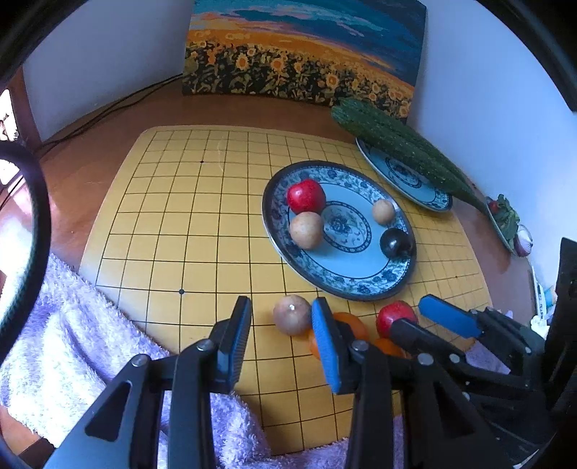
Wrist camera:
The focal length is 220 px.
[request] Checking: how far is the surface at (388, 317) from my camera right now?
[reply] Roughly 0.132m.
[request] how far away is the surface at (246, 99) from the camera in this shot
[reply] Close to 0.314m.
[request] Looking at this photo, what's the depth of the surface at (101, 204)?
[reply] The depth is 0.156m.
